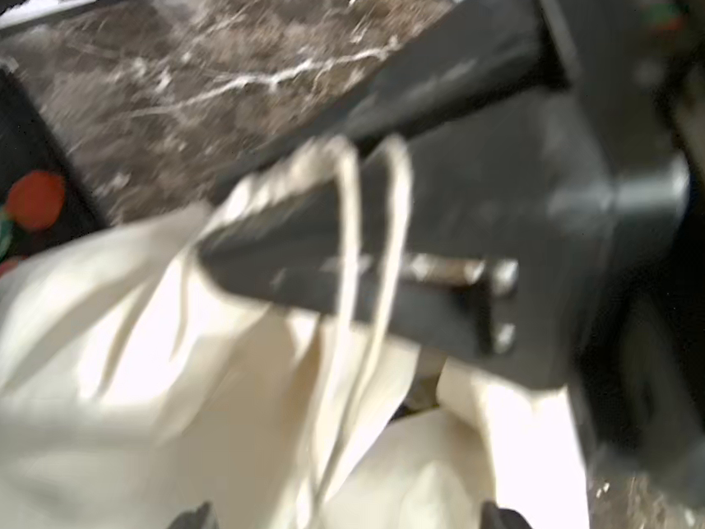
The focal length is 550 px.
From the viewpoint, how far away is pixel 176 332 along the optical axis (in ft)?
0.423

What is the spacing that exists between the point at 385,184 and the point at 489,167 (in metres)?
0.018

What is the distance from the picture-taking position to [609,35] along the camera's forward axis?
0.282ft

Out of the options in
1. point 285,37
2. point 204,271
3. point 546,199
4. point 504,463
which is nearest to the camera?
point 546,199

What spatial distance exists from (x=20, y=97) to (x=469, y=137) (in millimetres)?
413

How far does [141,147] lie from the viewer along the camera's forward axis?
1.424ft

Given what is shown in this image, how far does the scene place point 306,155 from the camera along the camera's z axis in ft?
0.369

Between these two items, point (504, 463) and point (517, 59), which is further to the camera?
point (504, 463)

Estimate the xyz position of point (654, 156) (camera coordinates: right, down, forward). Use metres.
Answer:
(0.041, -0.014, 0.075)

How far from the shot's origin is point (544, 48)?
9.5 centimetres

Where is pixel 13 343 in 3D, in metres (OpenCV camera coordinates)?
(-0.085, 0.018, 0.140)

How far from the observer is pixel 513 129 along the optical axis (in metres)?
0.083

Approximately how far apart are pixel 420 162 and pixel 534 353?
0.045 metres

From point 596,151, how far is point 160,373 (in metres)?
0.102

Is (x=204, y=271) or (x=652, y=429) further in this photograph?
(x=204, y=271)

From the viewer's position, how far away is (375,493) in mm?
279

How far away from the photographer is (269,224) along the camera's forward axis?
107mm

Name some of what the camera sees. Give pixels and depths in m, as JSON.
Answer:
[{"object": "bag", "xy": [125, 391], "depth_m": 0.129}]
